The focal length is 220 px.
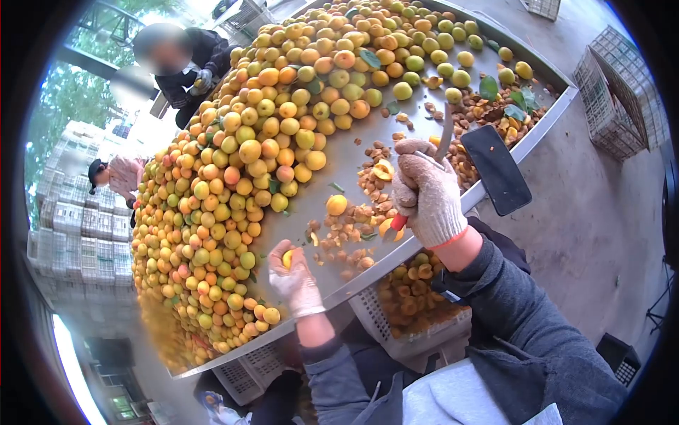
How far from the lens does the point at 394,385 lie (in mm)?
327

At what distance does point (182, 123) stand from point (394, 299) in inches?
49.49

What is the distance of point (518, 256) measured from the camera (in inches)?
12.46

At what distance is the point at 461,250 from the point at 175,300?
0.83 m

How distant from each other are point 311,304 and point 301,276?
46 mm

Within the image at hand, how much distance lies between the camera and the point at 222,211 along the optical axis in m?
0.49

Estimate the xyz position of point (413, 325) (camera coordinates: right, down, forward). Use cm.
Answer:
(20.0, 34.8, 59.8)

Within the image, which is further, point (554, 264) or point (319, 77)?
point (554, 264)

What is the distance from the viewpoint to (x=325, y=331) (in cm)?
31.1

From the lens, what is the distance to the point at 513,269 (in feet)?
0.74

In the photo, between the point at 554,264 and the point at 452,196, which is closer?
the point at 452,196

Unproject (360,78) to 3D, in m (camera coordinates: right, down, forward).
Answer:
(0.027, -0.329, 0.453)

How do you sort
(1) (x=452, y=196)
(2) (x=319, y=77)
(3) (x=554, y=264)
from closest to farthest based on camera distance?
(1) (x=452, y=196), (2) (x=319, y=77), (3) (x=554, y=264)

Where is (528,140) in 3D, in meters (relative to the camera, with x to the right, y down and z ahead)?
(0.348, -0.145, 0.298)

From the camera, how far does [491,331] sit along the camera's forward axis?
9.06 inches

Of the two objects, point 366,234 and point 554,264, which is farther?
point 554,264

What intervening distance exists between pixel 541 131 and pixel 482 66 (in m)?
0.25

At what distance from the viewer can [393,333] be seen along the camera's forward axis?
2.025 feet

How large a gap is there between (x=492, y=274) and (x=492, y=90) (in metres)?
0.39

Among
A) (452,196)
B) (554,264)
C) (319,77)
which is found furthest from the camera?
(554,264)

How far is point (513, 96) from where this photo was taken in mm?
327

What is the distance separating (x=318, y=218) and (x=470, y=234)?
1.241 feet

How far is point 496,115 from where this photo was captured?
348 millimetres
